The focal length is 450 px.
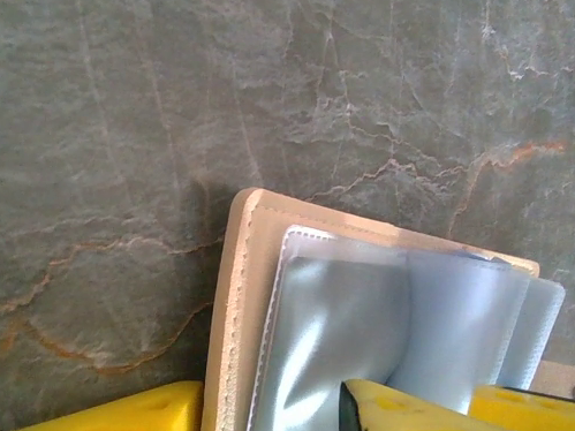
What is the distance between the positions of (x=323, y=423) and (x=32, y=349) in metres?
0.065

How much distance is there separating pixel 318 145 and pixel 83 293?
61 millimetres

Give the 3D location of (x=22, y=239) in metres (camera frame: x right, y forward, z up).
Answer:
(-0.041, 0.067, -0.004)

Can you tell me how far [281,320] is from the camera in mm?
91

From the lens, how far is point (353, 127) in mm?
115

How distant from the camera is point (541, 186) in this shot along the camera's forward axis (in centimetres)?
20.1

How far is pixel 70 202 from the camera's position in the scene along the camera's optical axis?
7.1 centimetres

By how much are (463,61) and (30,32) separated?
0.124 m

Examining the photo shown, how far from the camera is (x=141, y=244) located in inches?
3.17

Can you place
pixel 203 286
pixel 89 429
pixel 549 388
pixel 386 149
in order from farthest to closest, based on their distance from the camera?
pixel 549 388, pixel 386 149, pixel 203 286, pixel 89 429

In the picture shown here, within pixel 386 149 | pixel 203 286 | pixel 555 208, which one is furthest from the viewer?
pixel 555 208

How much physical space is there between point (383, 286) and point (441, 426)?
4.7 centimetres

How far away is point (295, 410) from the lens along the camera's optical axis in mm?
96

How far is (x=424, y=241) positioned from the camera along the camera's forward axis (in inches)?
5.35

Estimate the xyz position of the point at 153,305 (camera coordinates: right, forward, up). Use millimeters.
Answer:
(-25, 84, -17)

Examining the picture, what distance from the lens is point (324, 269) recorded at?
3.86 inches

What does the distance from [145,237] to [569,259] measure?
0.768 ft

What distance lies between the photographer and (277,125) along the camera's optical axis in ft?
0.323

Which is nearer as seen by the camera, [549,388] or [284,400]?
[284,400]

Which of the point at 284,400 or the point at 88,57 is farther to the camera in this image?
the point at 284,400

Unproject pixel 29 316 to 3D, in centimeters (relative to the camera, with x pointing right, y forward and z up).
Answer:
(-4.1, 6.9, -1.6)

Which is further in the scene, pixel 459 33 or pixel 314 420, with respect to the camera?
pixel 459 33

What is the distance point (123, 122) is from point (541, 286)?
0.553 ft
